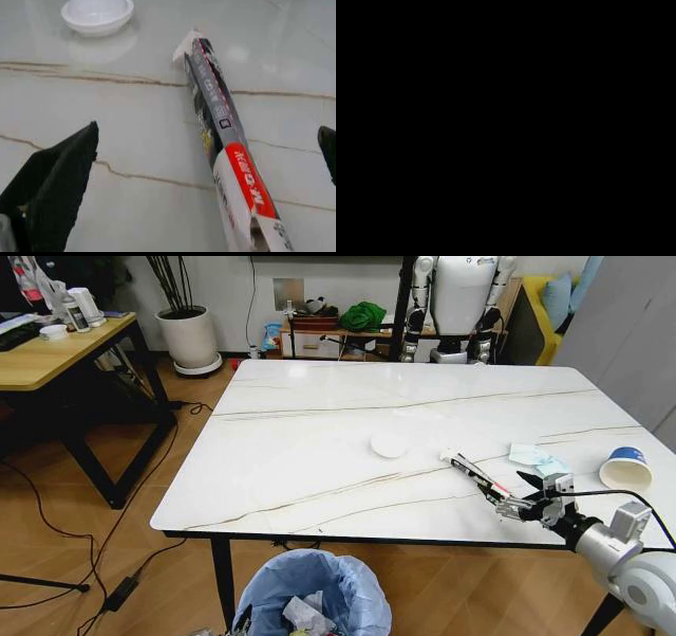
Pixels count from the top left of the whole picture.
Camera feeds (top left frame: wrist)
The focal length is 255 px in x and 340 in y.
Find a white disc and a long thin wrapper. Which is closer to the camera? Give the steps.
White disc: pixel (98, 12), depth ~ 37.0 cm
Long thin wrapper: pixel (234, 177), depth ~ 13.8 cm
Depths: 13.8 < 37.0
Answer: long thin wrapper
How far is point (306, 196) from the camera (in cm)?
16.8
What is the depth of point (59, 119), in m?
0.224
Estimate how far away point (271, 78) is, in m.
0.259
